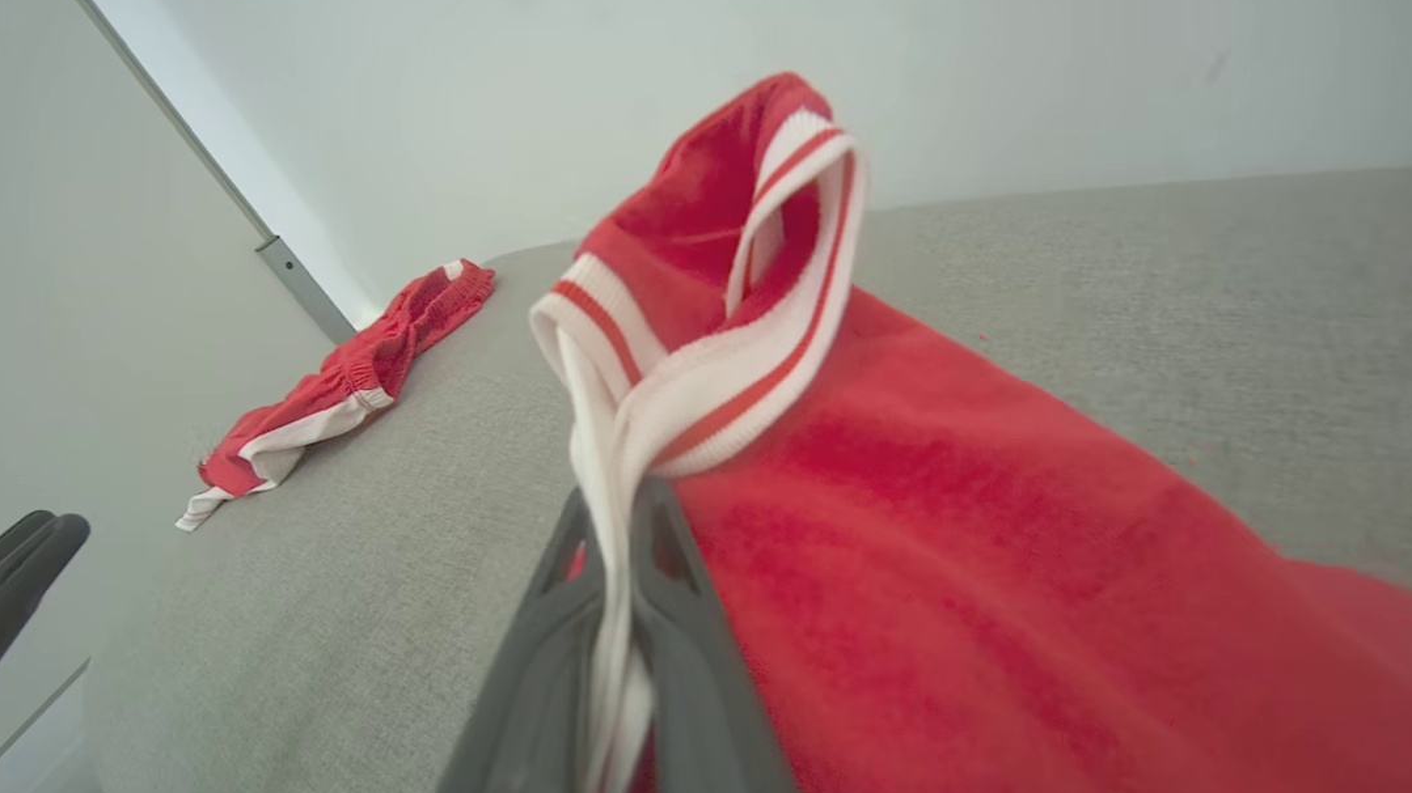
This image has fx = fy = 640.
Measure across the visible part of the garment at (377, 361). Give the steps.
Actual size: about 30.6 cm
Edges: (179, 519), (493, 270)
Size in pixels = sqrt((493 - 179)^2 + (519 - 270)^2) = 401 px
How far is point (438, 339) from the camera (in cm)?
48.9
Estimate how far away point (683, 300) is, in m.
0.120
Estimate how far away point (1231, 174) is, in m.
0.396
